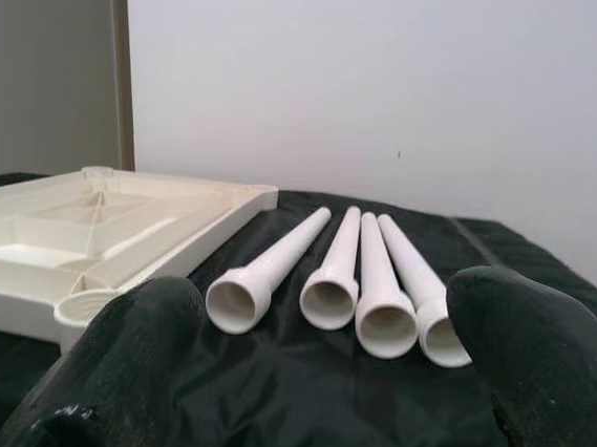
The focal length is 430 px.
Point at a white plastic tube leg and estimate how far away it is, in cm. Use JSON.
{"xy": [442, 346], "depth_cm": 27.1}
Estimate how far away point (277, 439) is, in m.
0.214
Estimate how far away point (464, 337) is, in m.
0.094
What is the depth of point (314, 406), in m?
0.229
